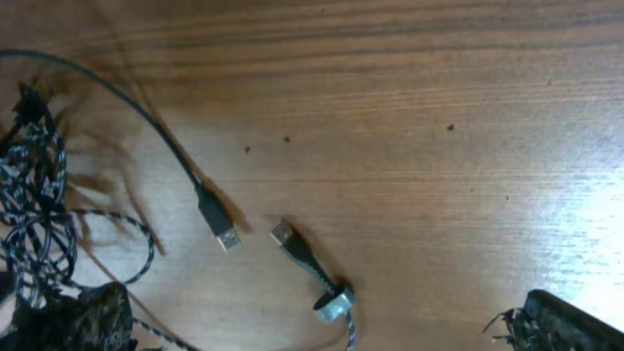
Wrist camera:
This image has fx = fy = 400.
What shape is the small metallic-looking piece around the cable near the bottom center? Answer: It's a short, round cylinder.
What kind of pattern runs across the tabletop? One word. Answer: Woodgrain
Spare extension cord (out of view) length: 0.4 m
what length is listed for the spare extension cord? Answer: 0.4 m
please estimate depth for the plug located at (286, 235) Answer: 28.0 cm
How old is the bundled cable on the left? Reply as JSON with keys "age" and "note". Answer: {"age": null, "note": "can't tell the cable's age from a photo"}
